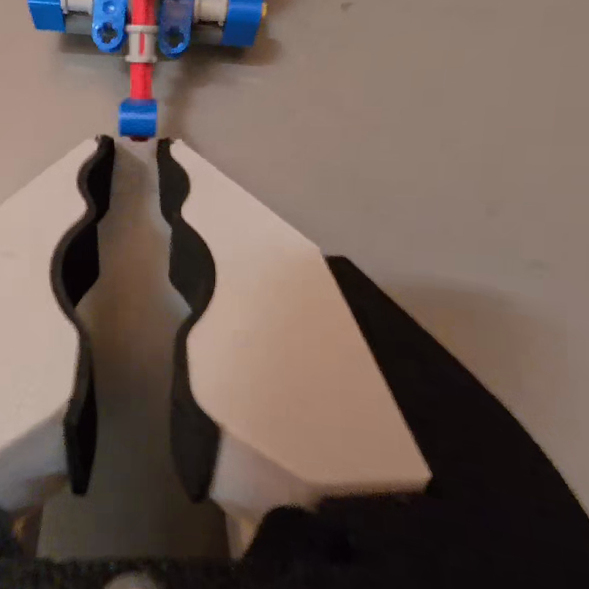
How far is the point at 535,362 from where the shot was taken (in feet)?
0.53

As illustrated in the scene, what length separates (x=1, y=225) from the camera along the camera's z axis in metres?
0.09

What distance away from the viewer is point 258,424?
75 mm

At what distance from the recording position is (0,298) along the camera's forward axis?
80mm

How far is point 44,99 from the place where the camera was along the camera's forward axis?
142mm

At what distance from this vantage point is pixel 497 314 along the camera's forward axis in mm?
161

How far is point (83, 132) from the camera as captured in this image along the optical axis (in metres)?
0.14

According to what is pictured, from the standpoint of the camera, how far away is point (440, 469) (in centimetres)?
7.6
